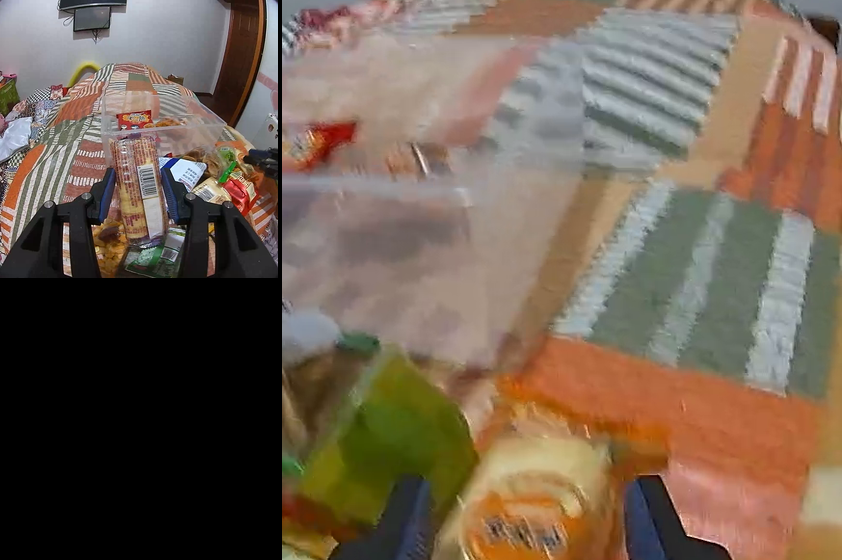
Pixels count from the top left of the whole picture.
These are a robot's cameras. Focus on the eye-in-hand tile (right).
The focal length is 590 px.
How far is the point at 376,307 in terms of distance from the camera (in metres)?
0.200

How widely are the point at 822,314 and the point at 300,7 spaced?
1.843 meters

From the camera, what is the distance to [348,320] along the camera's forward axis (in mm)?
208

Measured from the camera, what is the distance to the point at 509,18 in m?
0.496

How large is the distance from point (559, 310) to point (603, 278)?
2.4 centimetres

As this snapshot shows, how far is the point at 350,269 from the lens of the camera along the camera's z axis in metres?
0.191

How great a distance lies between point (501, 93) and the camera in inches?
14.77

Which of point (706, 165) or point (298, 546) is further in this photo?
point (706, 165)

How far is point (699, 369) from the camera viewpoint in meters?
0.193

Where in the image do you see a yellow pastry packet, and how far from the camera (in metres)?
(523, 559), 0.123 metres

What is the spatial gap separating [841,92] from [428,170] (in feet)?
1.176

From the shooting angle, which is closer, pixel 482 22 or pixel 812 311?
pixel 812 311

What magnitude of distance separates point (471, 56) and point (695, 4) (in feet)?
0.837

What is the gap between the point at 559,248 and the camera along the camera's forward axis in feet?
0.847

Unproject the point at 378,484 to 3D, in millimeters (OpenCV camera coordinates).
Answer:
(-46, 50, 137)

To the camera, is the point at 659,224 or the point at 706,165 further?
the point at 706,165

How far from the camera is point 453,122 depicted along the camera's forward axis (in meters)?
0.368

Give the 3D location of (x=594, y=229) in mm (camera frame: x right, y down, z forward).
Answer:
(15, -23, 268)
